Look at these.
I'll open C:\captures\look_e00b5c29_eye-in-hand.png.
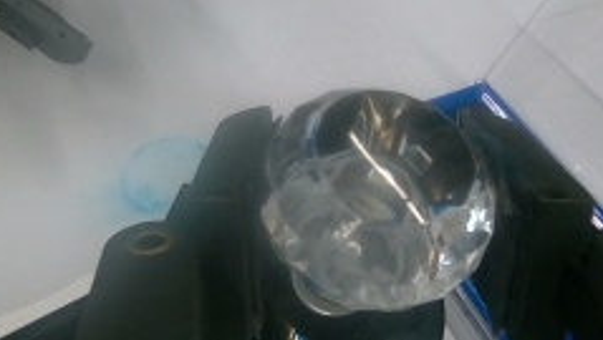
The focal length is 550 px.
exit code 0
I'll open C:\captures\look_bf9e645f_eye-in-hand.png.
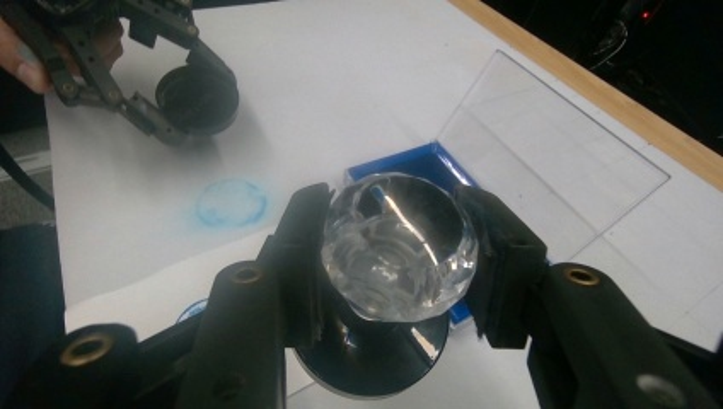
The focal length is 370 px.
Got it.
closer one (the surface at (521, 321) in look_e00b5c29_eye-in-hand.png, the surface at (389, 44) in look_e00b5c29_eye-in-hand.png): the surface at (521, 321) in look_e00b5c29_eye-in-hand.png
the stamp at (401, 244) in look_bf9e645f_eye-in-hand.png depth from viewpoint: 3.3 in
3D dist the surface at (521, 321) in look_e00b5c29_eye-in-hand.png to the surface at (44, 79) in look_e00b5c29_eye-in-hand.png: 10.9 in
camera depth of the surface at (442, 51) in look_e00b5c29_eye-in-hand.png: 13.0 in
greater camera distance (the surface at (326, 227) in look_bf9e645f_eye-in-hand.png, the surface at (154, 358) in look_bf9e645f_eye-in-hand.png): the surface at (326, 227) in look_bf9e645f_eye-in-hand.png
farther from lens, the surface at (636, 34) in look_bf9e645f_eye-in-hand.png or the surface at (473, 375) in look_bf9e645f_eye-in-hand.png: the surface at (636, 34) in look_bf9e645f_eye-in-hand.png
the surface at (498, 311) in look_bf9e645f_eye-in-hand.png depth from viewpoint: 3.1 in
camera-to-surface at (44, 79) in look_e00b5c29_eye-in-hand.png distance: 11.4 in
